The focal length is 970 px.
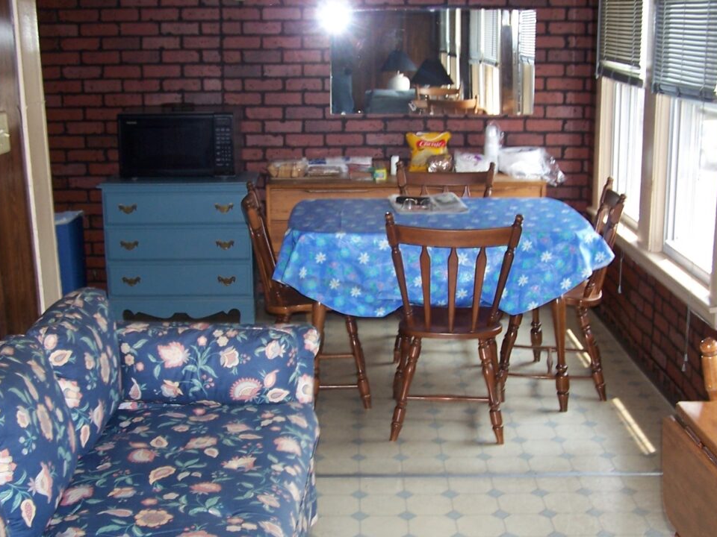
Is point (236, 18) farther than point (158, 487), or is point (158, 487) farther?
point (236, 18)

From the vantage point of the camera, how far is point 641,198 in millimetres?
4248

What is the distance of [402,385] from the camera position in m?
3.57

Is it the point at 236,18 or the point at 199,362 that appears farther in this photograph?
the point at 236,18

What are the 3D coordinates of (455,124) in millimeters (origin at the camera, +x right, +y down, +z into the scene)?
(524, -783, 5253)

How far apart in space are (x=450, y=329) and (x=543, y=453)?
564mm

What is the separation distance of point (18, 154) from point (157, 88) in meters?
2.00

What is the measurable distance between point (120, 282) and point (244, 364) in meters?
2.27

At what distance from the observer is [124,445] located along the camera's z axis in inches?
99.8

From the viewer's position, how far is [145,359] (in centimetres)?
283

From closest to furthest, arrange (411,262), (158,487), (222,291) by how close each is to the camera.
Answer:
(158,487)
(411,262)
(222,291)

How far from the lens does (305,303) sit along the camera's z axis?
3.79 meters

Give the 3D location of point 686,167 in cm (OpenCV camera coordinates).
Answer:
(135, -41, 395)

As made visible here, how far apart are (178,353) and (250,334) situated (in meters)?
0.22

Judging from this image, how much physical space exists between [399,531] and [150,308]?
239cm

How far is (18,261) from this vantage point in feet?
10.6

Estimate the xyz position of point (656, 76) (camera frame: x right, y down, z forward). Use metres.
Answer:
(1.22, -0.79, 3.94)

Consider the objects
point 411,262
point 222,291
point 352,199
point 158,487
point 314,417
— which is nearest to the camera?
point 158,487

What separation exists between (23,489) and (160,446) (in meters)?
0.50

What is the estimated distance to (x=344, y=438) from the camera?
3.63 metres

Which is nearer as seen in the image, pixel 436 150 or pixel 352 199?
pixel 352 199

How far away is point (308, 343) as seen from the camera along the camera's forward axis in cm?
285

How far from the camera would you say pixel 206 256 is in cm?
485
